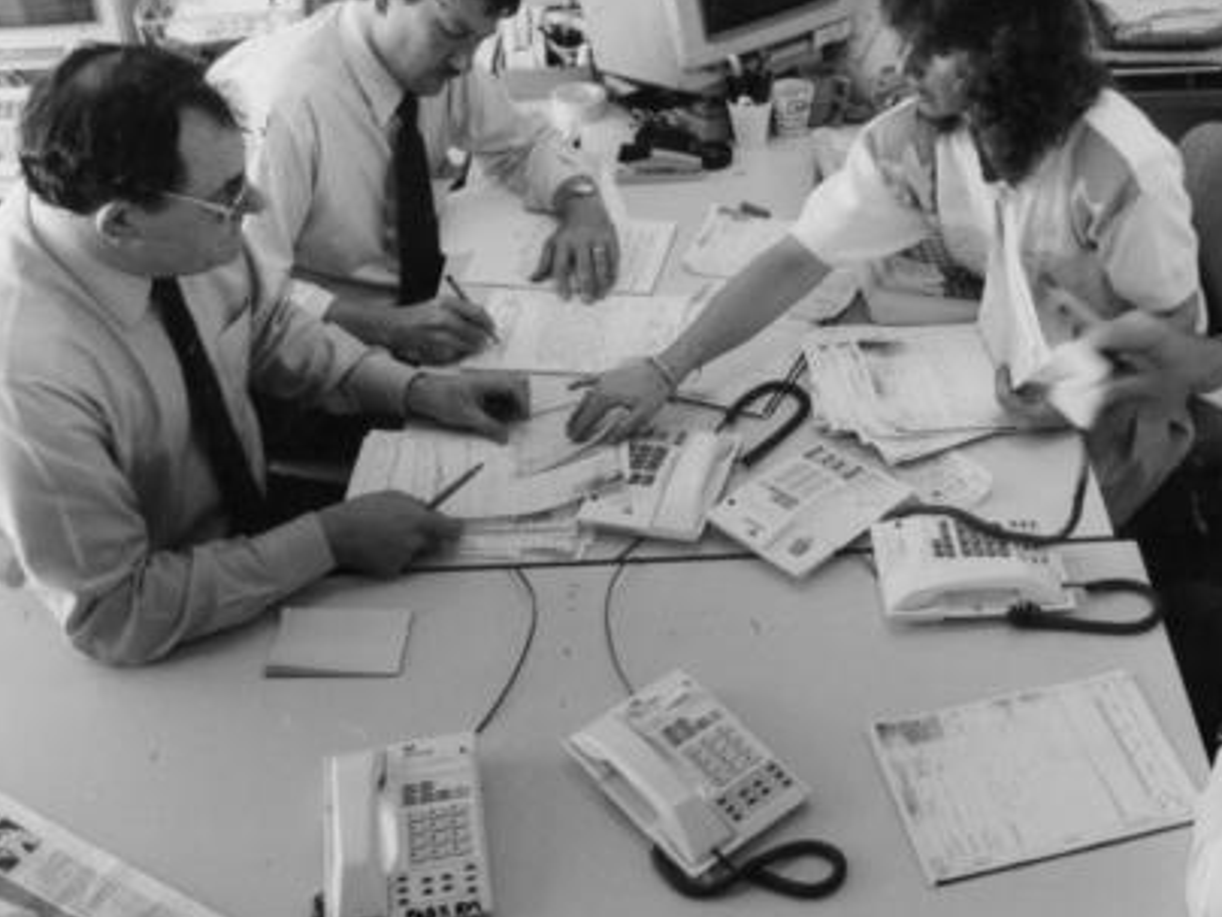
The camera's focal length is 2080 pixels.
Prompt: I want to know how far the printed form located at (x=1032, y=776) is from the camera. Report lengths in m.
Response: 1.86 meters

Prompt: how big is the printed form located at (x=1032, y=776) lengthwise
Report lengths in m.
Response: 0.26 meters

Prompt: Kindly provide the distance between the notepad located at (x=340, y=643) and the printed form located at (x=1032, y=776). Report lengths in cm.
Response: 67 centimeters

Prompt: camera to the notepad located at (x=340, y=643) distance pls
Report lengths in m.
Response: 1.97 meters

